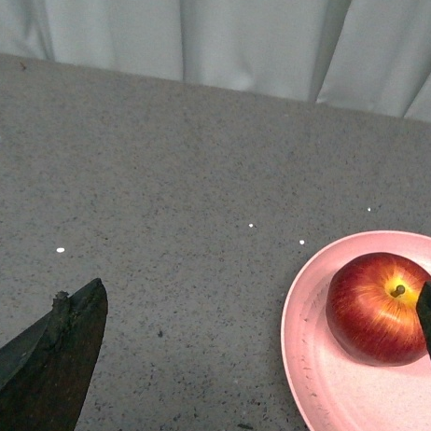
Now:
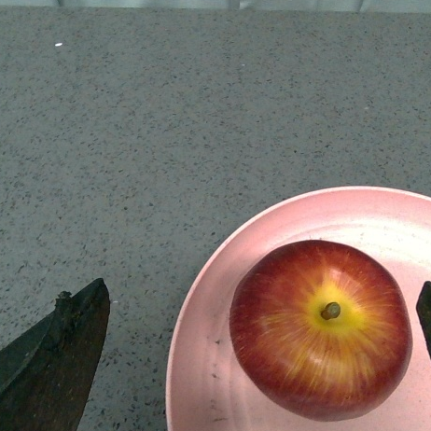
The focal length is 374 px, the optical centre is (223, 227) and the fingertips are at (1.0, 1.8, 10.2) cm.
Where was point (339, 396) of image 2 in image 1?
[404, 336]
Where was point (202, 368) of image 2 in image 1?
[297, 334]
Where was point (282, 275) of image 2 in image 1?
[370, 265]
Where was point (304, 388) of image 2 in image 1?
[382, 330]
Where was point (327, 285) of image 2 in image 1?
[397, 275]
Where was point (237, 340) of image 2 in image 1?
[339, 302]
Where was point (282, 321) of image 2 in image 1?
[371, 289]
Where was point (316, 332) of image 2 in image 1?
[391, 298]
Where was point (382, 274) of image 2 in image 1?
[429, 276]
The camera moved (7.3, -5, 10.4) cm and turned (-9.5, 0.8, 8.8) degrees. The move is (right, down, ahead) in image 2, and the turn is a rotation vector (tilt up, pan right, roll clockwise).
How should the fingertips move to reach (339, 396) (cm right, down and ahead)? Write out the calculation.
Same point in image 1: (404, 336)
Lens distortion: small
With the camera's turn undone = (404, 336) rotated by (9.5, -0.8, -8.8) degrees = (402, 244)
Disparity in y = 244 - 396 = -152 px
Pixels from centre = 244 - 227 = 17 px
Depth = (focal length * move down - pixels from centre * move ahead) / disparity = (374 * (-5) - 17 * 10.4) / (-152) = (-1870 - 176.8) / (-152) = -2046.8 / (-152) = 13.5 cm
Right of the camera = (x - centre x) * depth / focal length = (339 - 223) * 13.5 / 374 = 4.2 cm
Down from the camera = (y - centre y) * depth / focal length = (396 - 227) * 13.5 / 374 = 6.1 cm
Offset = (right, down, depth) - fingertips = (4.2, 6.1, 13.5) - (1.0, 1.8, 10.2) = (3.2, 4.3, 3.3) cm
If I closed now, would that point be between the fingertips? no
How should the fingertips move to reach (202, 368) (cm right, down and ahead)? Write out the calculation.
Same point in image 1: (297, 334)
Lens distortion: small
With the camera's turn undone = (297, 334) rotated by (9.5, -0.8, -8.8) degrees = (300, 258)
Disparity in y = 258 - 368 = -110 px
Pixels from centre = 258 - 227 = 31 px
Depth = (focal length * move down - pixels from centre * move ahead) / disparity = (374 * (-5) - 31 * 10.4) / (-110) = (-1870 - 322.4) / (-110) = -2192.4 / (-110) = 19.9 cm
Right of the camera = (x - centre x) * depth / focal length = (202 - 223) * 19.9 / 374 = -1.1 cm
Down from the camera = (y - centre y) * depth / focal length = (368 - 227) * 19.9 / 374 = 7.5 cm
Offset = (right, down, depth) - fingertips = (-1.1, 7.5, 19.9) - (1.0, 1.8, 10.2) = (-2.1, 5.7, 9.7) cm
If I closed now, would that point be between the fingertips? no
